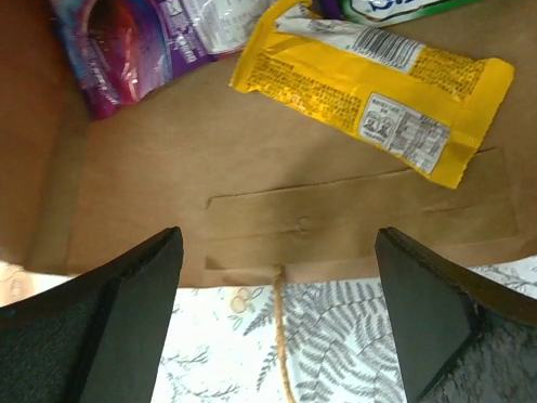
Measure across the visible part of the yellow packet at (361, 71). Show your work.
Real span ~ 12.6 cm
Opposite edges: (257, 23), (486, 129)
Span in the image = sqrt((486 - 257)**2 + (129 - 23)**2) = 252 px
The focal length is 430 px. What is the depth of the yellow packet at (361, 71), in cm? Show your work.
Depth = focal length * real span / span in the image = 430 * 12.6 / 252 = 21.5 cm
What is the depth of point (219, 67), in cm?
26.2
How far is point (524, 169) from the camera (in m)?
0.18
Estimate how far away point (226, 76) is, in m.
0.26
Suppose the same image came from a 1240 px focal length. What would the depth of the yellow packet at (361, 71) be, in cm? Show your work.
Depth = focal length * real span / span in the image = 1240 * 12.6 / 252 = 62.0 cm
